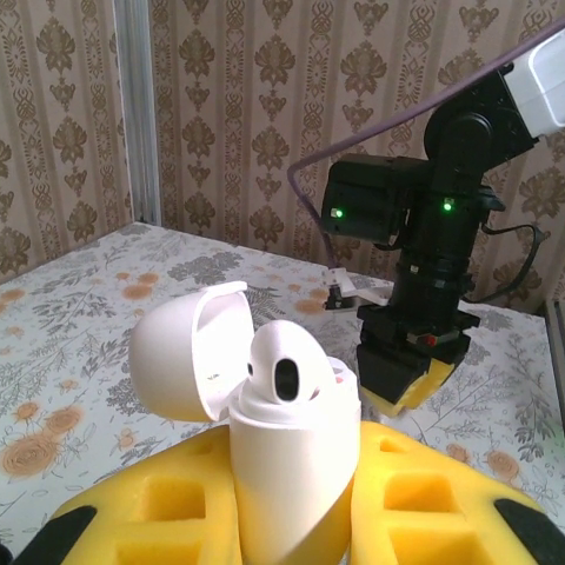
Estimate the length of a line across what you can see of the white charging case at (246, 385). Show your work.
Real size ~ 4.2 cm
Opposite edges: (186, 295), (339, 525)
Size in pixels = sqrt((339 - 186)**2 + (525 - 295)**2) = 276 px
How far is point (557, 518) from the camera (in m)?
0.362
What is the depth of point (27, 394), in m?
0.445
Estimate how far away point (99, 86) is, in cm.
75.2
